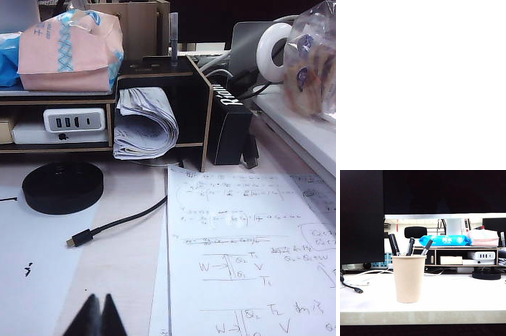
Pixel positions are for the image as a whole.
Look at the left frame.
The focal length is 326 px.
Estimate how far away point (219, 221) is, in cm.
36.2
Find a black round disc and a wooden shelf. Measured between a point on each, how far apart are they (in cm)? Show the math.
Black round disc: pixel (62, 187), depth ~ 40.7 cm
Wooden shelf: pixel (44, 96), depth ~ 40.1 cm
Offset in the image plane ~ 11.2 cm
Depth offset = 40.7 - 40.1 = 0.6 cm
Straight-line distance = sqrt(offset in the image plane**2 + depth offset**2) = sqrt(11.2**2 + 0.6**2) = 11.2 cm
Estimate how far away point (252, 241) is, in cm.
33.4
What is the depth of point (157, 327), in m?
0.254
